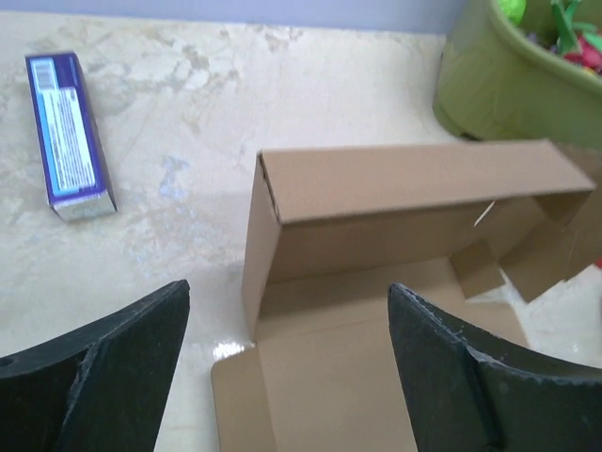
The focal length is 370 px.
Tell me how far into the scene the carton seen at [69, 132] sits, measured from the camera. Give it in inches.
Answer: Roughly 14.0 in.
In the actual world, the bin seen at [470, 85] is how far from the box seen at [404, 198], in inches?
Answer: Roughly 13.2 in.
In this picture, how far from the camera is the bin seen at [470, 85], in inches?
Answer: Roughly 18.8 in.
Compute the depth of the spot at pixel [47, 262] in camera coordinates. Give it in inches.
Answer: Roughly 13.3 in.
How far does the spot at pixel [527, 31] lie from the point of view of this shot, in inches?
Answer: Roughly 23.5 in.
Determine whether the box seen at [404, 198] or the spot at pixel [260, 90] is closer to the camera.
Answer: The box seen at [404, 198].
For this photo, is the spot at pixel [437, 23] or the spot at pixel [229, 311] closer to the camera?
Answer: The spot at pixel [229, 311].
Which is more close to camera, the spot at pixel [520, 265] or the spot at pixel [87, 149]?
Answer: The spot at pixel [87, 149].
